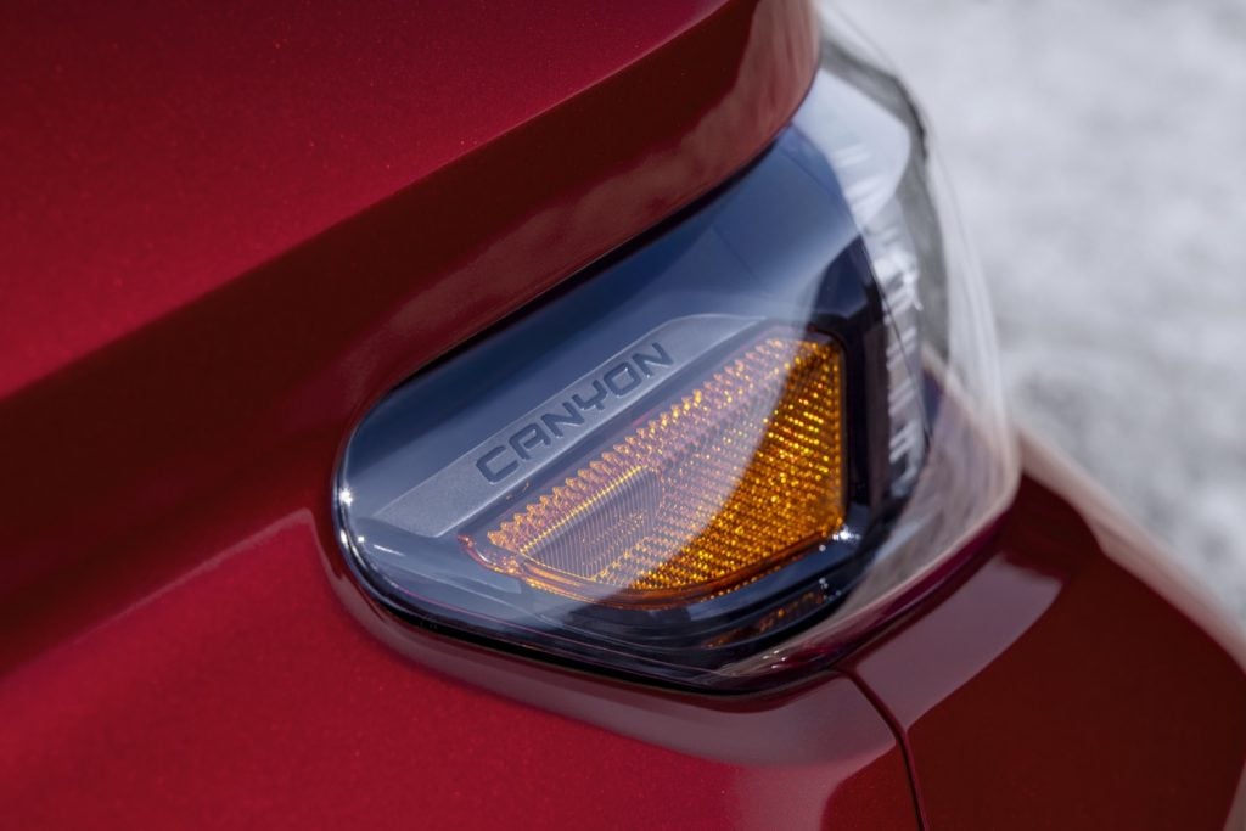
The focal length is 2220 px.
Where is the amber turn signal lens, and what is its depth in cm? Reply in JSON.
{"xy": [692, 486], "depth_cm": 81.4}
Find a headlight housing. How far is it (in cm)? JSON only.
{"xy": [708, 427], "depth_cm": 81.2}
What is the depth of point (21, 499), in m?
0.690
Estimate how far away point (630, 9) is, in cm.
78.7
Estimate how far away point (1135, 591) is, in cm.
93.5
